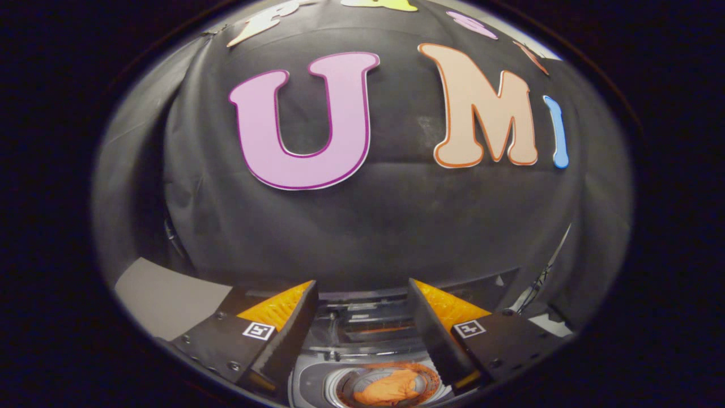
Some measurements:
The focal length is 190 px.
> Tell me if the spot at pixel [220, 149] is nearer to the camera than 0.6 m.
yes
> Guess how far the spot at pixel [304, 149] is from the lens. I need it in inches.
12.4 in
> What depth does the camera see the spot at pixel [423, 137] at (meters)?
0.297 m
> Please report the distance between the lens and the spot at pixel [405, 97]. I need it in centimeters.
26.2 cm
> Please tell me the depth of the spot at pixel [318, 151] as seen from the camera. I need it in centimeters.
31.4 cm
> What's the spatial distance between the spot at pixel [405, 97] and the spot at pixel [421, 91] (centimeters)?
3.5 cm
